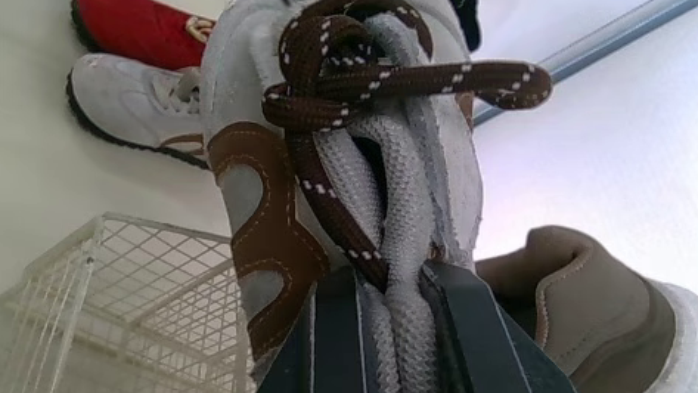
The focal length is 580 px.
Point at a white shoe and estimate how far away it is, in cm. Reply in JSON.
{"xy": [140, 107], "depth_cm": 42.7}
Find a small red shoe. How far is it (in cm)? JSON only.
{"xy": [117, 19], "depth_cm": 45.0}
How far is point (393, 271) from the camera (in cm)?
8.6
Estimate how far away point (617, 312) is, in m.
0.234
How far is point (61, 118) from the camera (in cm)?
41.7
